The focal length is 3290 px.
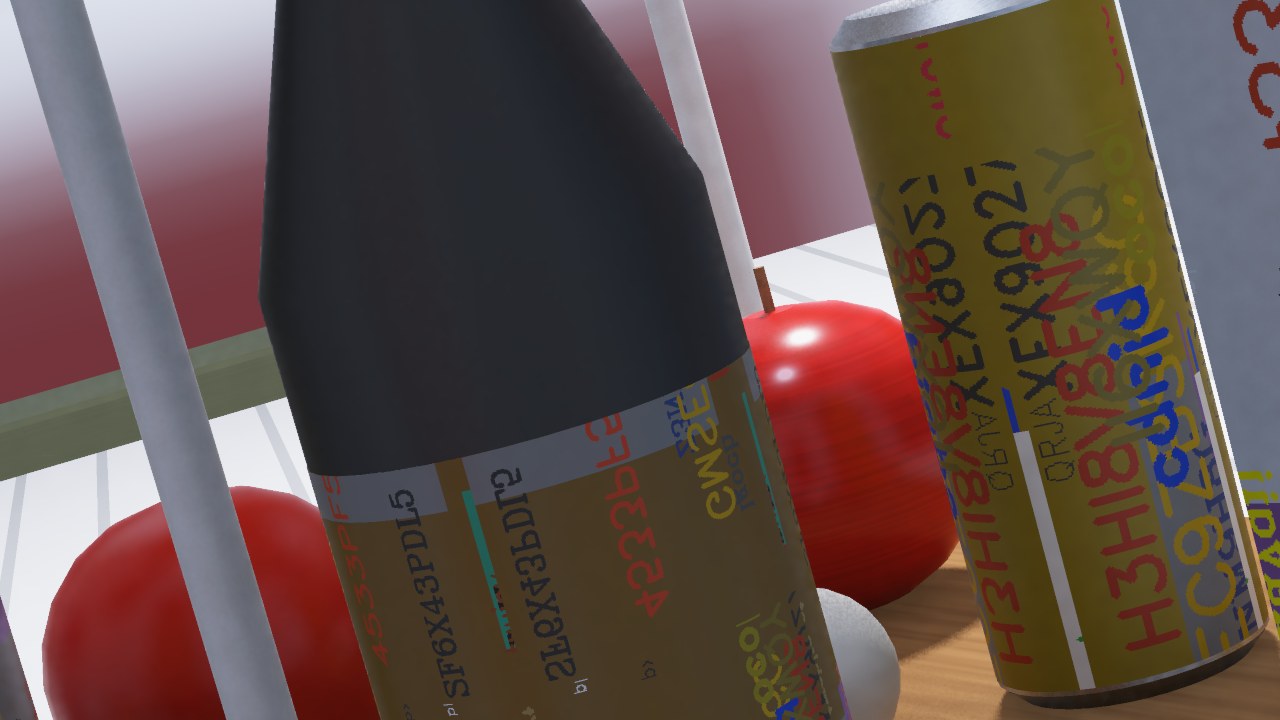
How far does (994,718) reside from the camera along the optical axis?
0.621 metres

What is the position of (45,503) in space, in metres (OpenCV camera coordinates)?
(-0.237, 0.057, 1.309)

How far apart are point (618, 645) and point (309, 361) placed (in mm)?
52

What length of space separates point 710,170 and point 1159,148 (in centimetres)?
37.3

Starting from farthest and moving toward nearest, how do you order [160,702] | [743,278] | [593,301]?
[743,278] > [160,702] > [593,301]

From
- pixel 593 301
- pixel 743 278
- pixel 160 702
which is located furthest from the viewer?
pixel 743 278

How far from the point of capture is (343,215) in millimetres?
404

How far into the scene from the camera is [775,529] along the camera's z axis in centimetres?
41.9

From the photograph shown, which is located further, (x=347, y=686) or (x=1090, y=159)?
(x=347, y=686)

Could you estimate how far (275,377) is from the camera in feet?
6.085

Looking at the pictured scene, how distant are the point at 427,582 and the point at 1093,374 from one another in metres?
0.216

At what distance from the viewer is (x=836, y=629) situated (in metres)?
0.601

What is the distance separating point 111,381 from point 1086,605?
135.7cm

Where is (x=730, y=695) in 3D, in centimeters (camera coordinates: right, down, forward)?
(1.1, 4.2, 41.0)

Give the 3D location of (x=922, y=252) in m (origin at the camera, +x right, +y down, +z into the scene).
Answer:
(0.052, -0.020, 0.600)

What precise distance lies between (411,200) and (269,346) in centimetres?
146.8

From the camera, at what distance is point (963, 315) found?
0.597 metres

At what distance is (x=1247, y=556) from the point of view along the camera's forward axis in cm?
61.4

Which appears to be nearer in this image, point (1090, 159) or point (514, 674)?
point (514, 674)

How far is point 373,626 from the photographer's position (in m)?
0.419

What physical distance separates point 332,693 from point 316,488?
25.5cm

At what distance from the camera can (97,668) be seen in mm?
667
